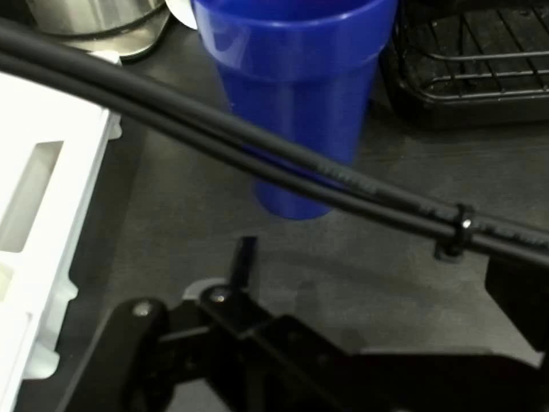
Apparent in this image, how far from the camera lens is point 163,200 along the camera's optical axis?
293mm

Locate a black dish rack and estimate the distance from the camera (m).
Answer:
[504, 102], 0.262 m

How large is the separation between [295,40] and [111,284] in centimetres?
18.4

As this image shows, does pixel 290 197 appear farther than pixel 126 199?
No

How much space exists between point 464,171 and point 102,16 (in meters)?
0.319

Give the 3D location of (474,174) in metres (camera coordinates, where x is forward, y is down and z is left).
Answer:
(0.288, -0.022, -0.141)

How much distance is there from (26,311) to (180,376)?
0.119m

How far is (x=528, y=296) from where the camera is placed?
0.130 meters

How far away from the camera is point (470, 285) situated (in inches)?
9.65

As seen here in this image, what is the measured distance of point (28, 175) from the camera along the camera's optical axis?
245mm

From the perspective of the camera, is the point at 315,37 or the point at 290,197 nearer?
the point at 315,37

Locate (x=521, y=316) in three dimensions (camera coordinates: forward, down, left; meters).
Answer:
(0.133, 0.036, -0.081)

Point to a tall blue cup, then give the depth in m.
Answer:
(303, 63), 0.165 m

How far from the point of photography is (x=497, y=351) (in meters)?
0.223

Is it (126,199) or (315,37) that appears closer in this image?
(315,37)

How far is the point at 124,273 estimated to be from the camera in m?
0.263

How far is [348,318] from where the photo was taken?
0.779 ft

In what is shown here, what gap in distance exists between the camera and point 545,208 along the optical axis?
10.66 inches

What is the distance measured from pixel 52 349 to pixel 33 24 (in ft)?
0.917
